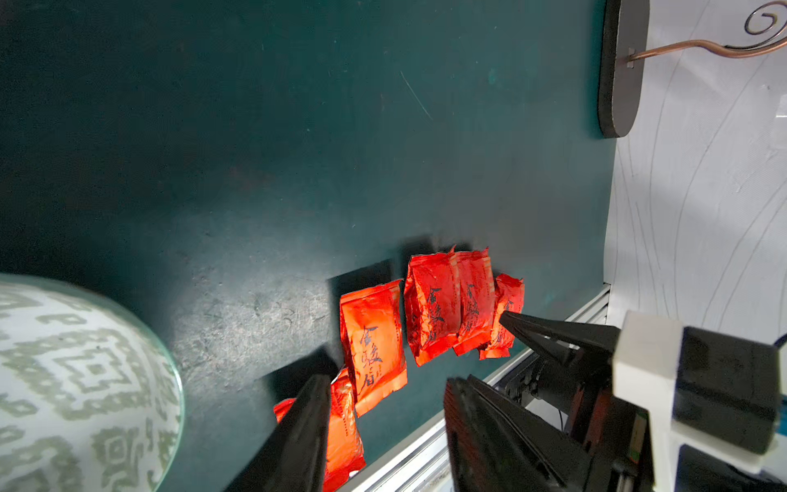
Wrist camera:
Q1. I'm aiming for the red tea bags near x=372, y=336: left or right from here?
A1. left

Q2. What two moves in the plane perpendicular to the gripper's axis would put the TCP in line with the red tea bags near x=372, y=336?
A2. left 0.5 inches, then down 2.8 inches

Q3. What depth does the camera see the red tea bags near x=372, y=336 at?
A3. approx. 8.4 inches

